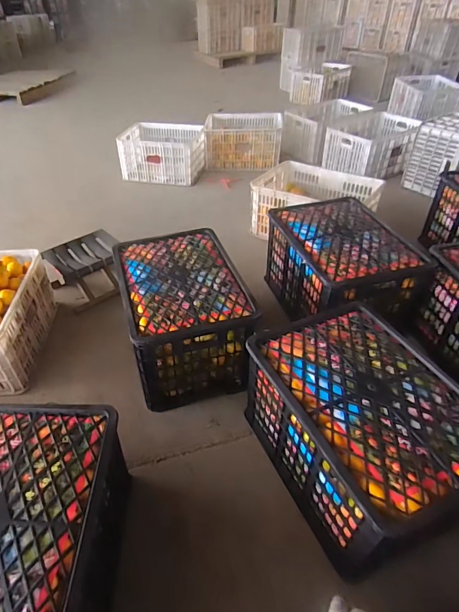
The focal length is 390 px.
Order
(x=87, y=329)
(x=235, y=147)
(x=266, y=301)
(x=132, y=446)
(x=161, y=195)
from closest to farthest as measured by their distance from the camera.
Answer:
1. (x=132, y=446)
2. (x=87, y=329)
3. (x=266, y=301)
4. (x=161, y=195)
5. (x=235, y=147)

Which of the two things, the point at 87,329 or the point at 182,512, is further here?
the point at 87,329

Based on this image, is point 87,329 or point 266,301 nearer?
point 87,329

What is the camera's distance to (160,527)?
3.081ft

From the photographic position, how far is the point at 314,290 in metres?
1.31

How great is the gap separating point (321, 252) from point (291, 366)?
1.672ft

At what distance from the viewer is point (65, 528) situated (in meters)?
0.64

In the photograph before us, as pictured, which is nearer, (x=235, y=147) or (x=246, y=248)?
(x=246, y=248)

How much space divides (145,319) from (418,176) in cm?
201.6

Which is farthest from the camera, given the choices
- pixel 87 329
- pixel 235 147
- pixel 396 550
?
pixel 235 147

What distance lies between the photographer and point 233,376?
1.20 metres

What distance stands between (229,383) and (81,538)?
2.125ft

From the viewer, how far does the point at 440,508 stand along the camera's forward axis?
704 millimetres

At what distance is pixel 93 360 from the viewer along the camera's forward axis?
1.32 meters

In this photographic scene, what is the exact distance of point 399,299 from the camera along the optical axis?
4.381 ft

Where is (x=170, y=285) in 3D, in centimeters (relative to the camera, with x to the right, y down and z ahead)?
(-18.1, -6.0, 113.7)

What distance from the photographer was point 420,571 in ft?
2.70

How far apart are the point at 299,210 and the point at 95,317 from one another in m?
0.89

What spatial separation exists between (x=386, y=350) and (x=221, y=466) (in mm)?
524

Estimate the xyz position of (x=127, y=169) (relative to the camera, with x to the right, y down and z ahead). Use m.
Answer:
(-0.675, -0.880, 2.501)

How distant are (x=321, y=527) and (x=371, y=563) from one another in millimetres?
116

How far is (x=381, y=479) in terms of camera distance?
0.73m

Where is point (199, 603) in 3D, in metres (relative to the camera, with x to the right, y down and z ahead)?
(-0.073, 0.666, 0.860)
